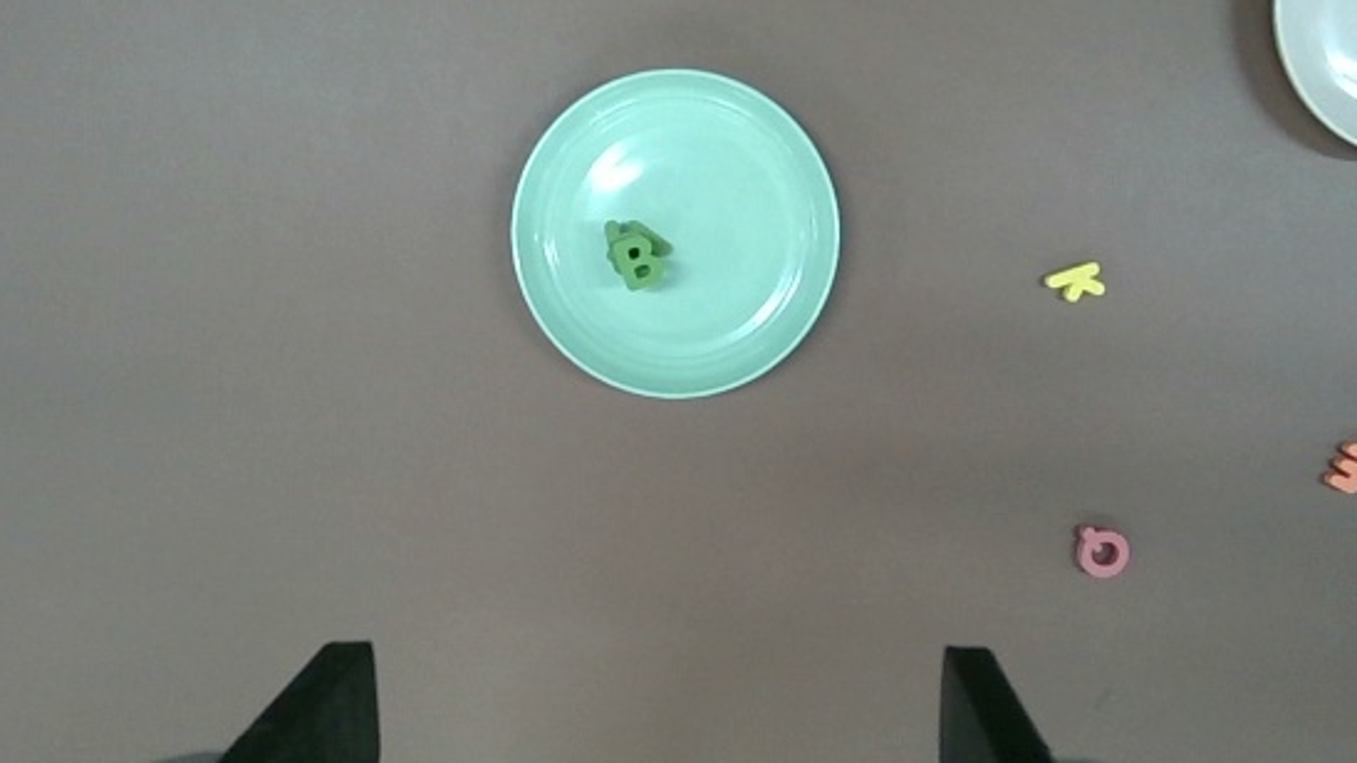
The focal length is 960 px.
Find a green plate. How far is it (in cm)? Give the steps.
Location: (687, 154)
Edge pixels: (511, 234), (838, 234)
Apparent size = 838 − 511 = 327 px
True size ≈ 20.0 cm
Distance from the camera = focal length × true size / apparent size = 960 × 20.0 / 327 = 58.7 cm
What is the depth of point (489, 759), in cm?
66.3
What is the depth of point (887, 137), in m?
0.607
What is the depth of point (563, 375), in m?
0.624
